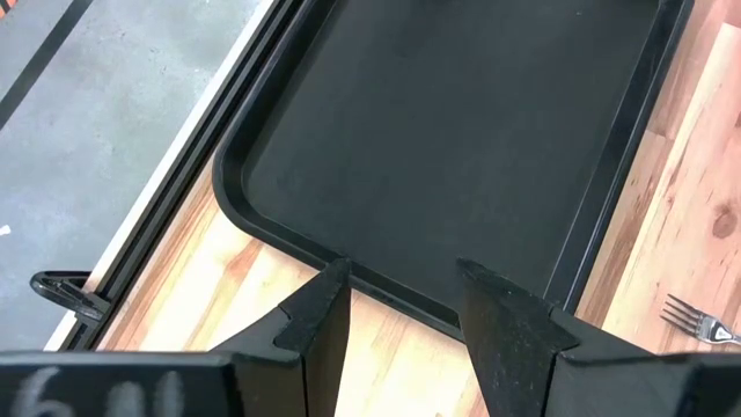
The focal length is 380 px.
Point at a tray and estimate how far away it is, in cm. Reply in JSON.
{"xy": [433, 133], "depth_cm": 37.5}
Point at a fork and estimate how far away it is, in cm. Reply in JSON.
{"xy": [686, 317], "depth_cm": 33.2}
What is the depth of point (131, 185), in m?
1.285
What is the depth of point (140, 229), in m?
0.361
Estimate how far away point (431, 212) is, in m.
0.360
